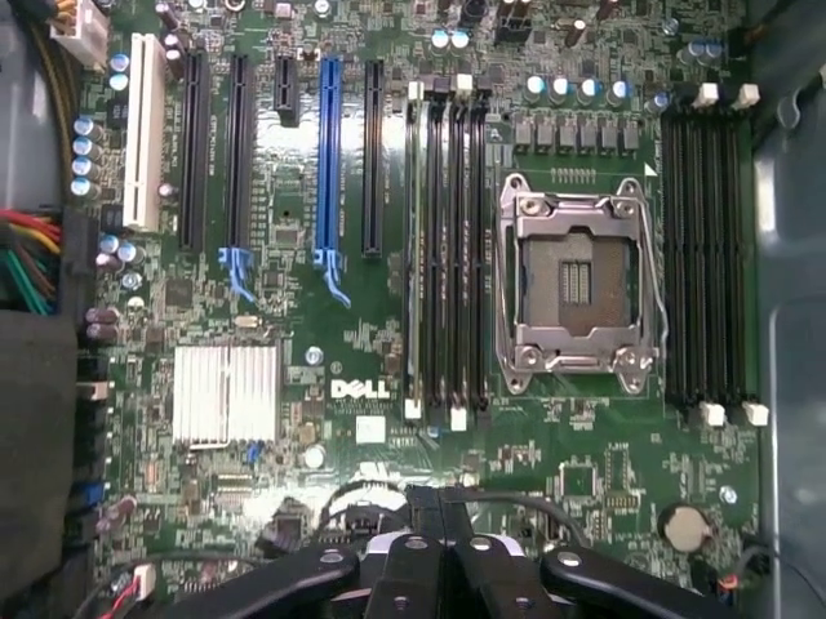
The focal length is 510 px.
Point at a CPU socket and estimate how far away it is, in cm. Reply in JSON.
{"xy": [577, 293], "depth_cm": 23.7}
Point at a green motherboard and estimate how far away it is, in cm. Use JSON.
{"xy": [331, 413], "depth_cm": 23.0}
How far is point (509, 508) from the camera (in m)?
0.23
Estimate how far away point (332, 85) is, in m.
0.23
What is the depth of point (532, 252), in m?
0.24
